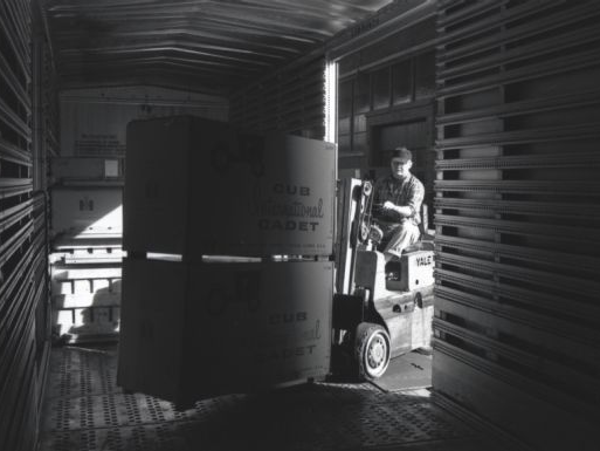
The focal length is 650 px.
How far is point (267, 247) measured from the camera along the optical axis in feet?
13.0

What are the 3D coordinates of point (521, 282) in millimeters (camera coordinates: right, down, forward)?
(1411, 366, 4181)

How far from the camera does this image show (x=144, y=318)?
153 inches

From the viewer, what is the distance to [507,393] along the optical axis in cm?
420

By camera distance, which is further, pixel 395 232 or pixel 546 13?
pixel 395 232

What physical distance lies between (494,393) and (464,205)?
130 centimetres

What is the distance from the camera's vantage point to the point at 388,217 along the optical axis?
6863 millimetres

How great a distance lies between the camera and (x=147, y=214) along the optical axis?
12.7 ft

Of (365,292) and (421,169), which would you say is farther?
(421,169)

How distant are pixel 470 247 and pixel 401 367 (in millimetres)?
1938

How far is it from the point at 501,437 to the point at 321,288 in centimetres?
149

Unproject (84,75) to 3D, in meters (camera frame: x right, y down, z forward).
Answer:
(-2.89, -2.01, 8.62)

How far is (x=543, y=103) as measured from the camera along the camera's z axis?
3914 millimetres

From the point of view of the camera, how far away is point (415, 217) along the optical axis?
6876 millimetres

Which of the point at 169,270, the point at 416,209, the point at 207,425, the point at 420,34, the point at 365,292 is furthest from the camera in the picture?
the point at 420,34

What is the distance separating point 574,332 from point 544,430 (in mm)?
659

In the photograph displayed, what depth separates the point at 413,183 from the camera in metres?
7.02

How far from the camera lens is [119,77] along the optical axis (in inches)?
350

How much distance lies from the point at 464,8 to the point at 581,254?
1.97 meters

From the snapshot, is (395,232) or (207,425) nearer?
(207,425)

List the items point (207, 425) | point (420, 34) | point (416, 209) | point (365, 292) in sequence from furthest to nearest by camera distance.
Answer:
point (420, 34) → point (416, 209) → point (365, 292) → point (207, 425)

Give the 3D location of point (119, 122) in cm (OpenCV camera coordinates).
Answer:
(-256, -146, 914)

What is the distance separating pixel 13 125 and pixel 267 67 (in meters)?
5.57
